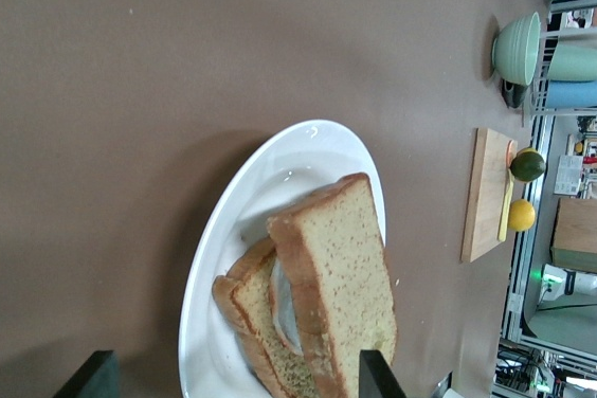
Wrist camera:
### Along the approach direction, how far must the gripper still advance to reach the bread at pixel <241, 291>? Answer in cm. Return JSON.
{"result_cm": 6.1}

